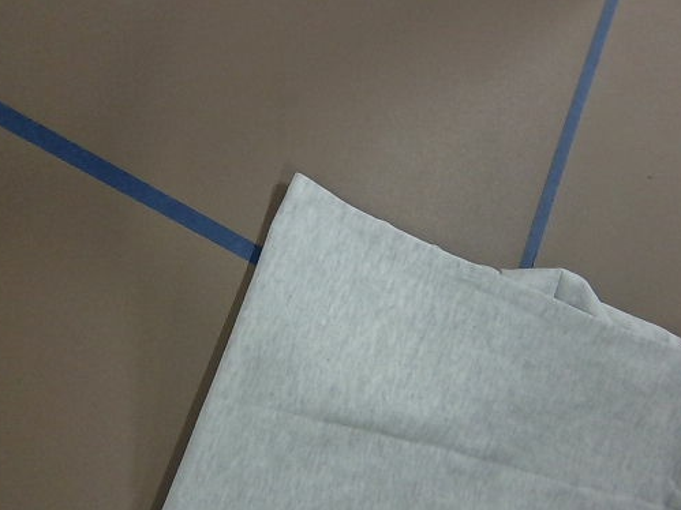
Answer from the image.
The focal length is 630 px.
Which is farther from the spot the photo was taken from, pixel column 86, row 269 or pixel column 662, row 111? Pixel column 662, row 111.
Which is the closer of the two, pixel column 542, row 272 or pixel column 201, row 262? Pixel column 201, row 262.
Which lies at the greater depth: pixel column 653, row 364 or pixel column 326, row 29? Pixel column 653, row 364.
